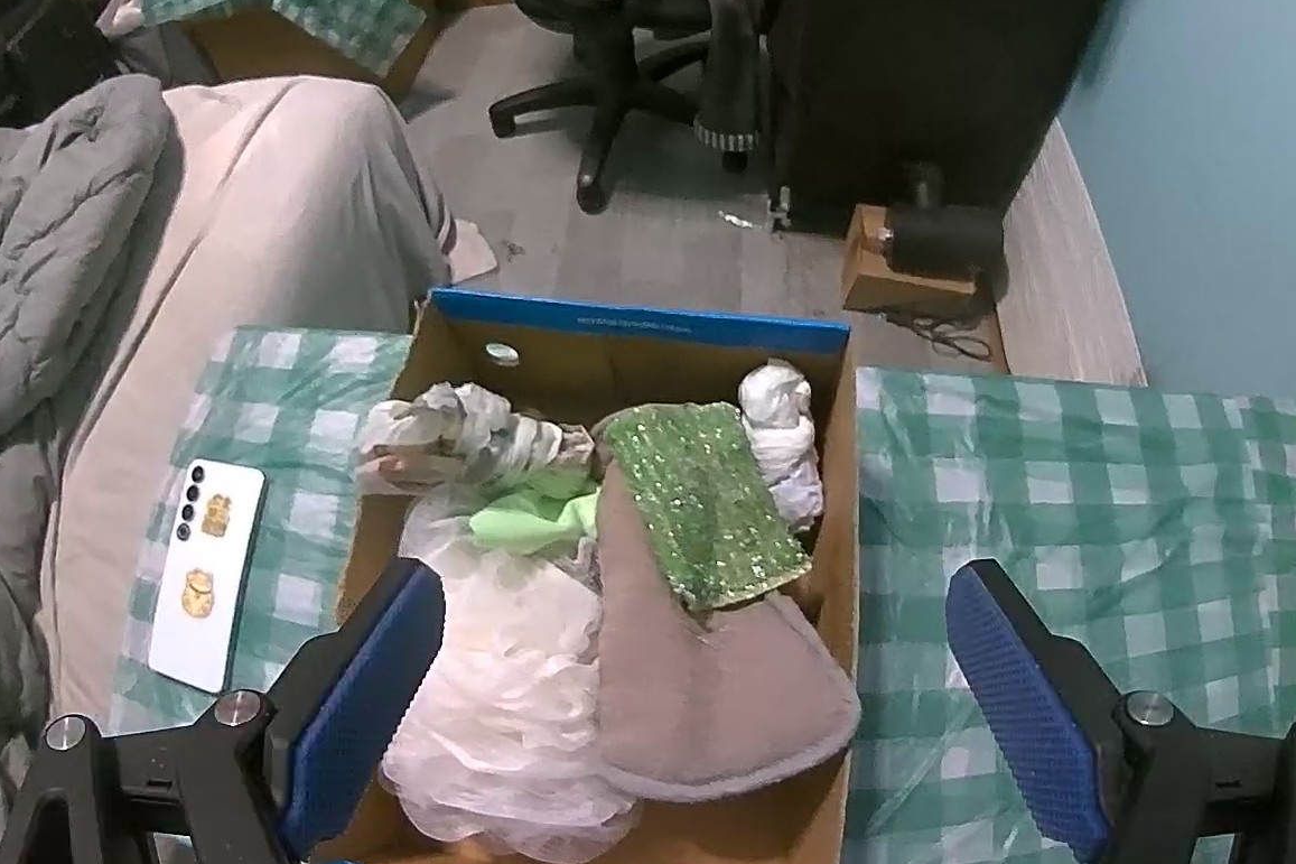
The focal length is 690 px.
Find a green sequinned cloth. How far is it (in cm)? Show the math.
Position in the image: (708, 517)
Edge pixels: (656, 403), (749, 603)
Apparent span = √((749 - 656)² + (603 - 403)²) = 221 px
True span ≈ 10.6 cm
Depth = focal length · true span / apparent span = 690 · 10.6 / 221 = 33.1 cm
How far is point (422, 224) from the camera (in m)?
1.18
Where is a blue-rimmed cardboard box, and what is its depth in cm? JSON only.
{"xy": [630, 323], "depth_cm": 34.3}
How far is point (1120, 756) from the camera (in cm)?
6.3
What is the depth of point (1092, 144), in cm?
89.3
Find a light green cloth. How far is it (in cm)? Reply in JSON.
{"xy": [534, 517], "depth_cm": 30.8}
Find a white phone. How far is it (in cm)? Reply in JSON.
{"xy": [210, 573], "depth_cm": 36.2}
